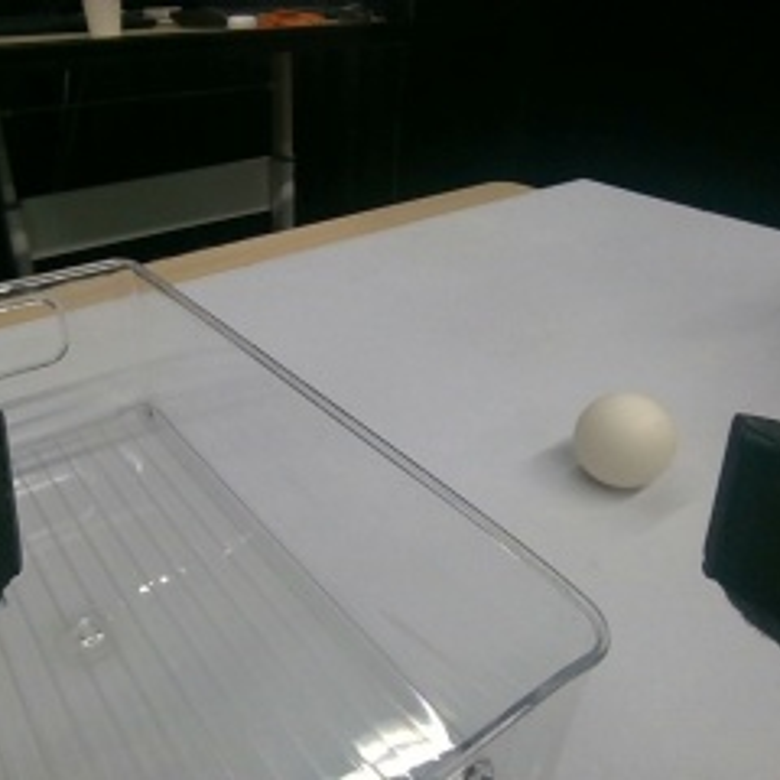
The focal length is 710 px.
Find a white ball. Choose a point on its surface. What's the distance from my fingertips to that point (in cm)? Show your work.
Where the fingertips would meet: pixel (363, 430), depth: about 11.2 cm
White ball: pixel (625, 433), depth: about 28.2 cm
Forward = object depth - fingertip depth = 28.2 - 11.2 = 17.0 cm
Right of the fingertips: about 12.2 cm
Down from the fingertips: about 1.2 cm
Total distance = sqrt(forward^2 + right^2 + down^2) = sqrt(17.0^2 + 12.2^2 + 1.2^2) = 21.0 cm
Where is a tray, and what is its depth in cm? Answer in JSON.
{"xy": [277, 619], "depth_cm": 24.2}
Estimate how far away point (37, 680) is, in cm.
22.2
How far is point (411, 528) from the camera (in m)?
0.197
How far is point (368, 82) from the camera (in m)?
1.887
